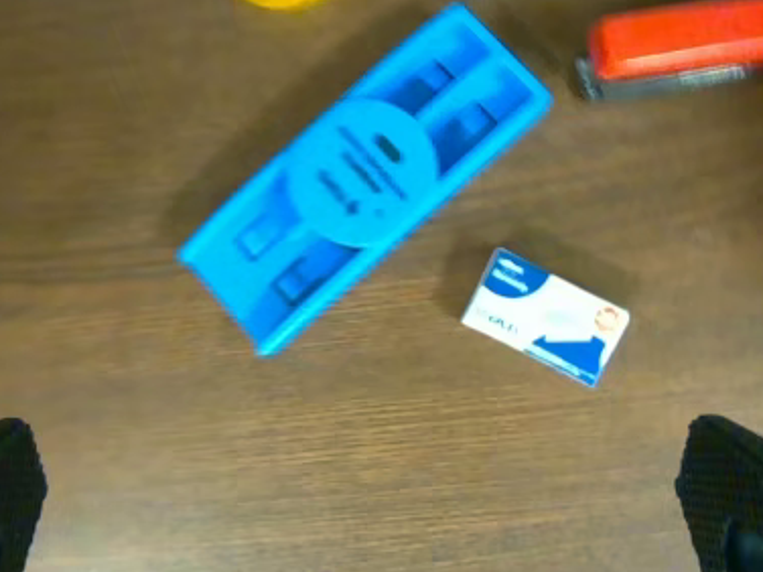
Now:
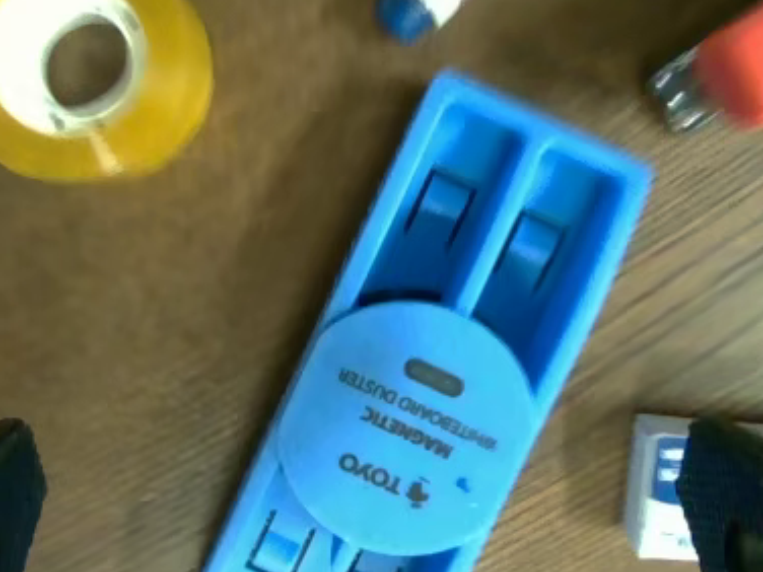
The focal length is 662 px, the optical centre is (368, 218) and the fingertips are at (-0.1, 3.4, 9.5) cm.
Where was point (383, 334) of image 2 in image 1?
[370, 115]
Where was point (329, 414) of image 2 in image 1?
[324, 146]
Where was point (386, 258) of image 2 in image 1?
[390, 88]
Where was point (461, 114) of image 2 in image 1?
[461, 31]
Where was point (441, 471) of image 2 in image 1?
[370, 200]
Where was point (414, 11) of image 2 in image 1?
out of view
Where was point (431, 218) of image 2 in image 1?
[424, 85]
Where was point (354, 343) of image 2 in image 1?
[353, 114]
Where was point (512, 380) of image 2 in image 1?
[429, 166]
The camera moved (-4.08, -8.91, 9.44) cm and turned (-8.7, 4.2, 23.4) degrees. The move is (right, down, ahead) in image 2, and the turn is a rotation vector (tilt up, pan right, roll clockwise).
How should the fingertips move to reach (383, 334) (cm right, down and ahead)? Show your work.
Match in image 1: (370, 115)
Lens distortion: small
With the camera's turn undone = (370, 115) rotated by (8.7, -4.2, -23.4) degrees = (258, 29)
Disparity in y = 29 - 334 = -305 px
Pixels from centre = 29 - 218 = -189 px
Depth = (focal length · move down - pixels from centre · move ahead) / disparity = (662 · (-8.91) - (-189) · 9.44) / (-305) = (-5898.42 - (-1784.16)) / (-305) = -4114.26 / (-305) = 13.5 cm
Right of the camera = (x - centre x) · depth / focal length = (383 - 368) · 13.5 / 662 = 0.3 cm
Down from the camera = (y - centre y) · depth / focal length = (334 - 218) · 13.5 / 662 = 2.4 cm
Offset = (right, down, depth) - fingertips = (0.3, 2.4, 13.5) - (-0.1, 3.4, 9.5) = (0.4, -1.0, 4.0) cm
Between the fingers? no
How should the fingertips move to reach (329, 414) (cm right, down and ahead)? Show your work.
Match in image 1: (324, 146)
Lens distortion: small
With the camera's turn undone = (324, 146) rotated by (8.7, -4.2, -23.4) degrees = (228, 78)
Disparity in y = 78 - 414 = -336 px
Pixels from centre = 78 - 218 = -140 px
Depth = (focal length · move down - pixels from centre · move ahead) / disparity = (662 · (-8.91) - (-140) · 9.44) / (-336) = (-5898.42 - (-1321.6)) / (-336) = -4576.82 / (-336) = 13.6 cm
Right of the camera = (x - centre x) · depth / focal length = (329 - 368) · 13.6 / 662 = -0.8 cm
Down from the camera = (y - centre y) · depth / focal length = (414 - 218) · 13.6 / 662 = 4.0 cm
Offset = (right, down, depth) - fingertips = (-0.8, 4.0, 13.6) - (-0.1, 3.4, 9.5) = (-0.7, 0.6, 4.1) cm
Between the fingers? no
